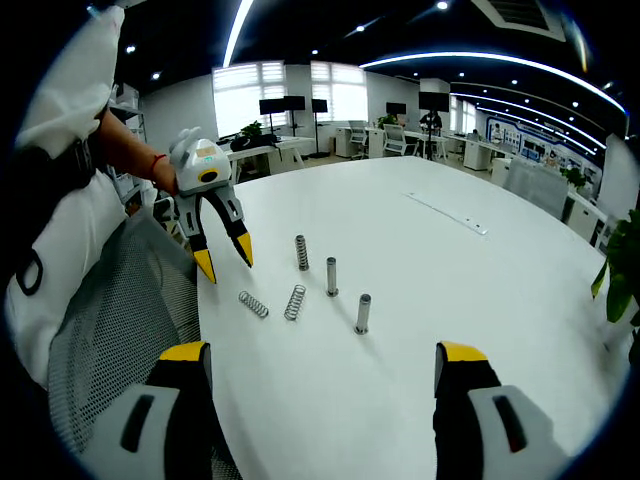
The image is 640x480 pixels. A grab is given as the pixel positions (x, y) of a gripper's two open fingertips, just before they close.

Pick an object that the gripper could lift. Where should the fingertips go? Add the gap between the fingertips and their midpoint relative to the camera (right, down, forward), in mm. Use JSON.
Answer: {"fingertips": [[284, 257], [319, 250]], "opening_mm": 58, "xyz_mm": [-34, 10, 327]}

